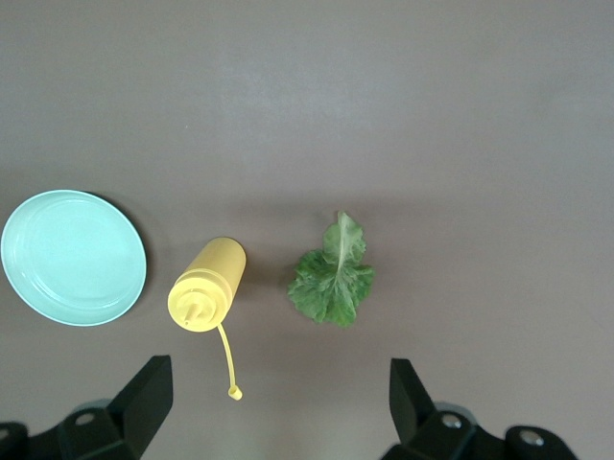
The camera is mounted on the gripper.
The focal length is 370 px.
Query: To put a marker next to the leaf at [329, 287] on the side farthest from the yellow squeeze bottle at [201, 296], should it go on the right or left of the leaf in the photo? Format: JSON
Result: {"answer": "right"}
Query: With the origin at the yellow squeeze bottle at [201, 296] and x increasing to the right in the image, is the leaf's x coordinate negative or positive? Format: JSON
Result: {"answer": "positive"}
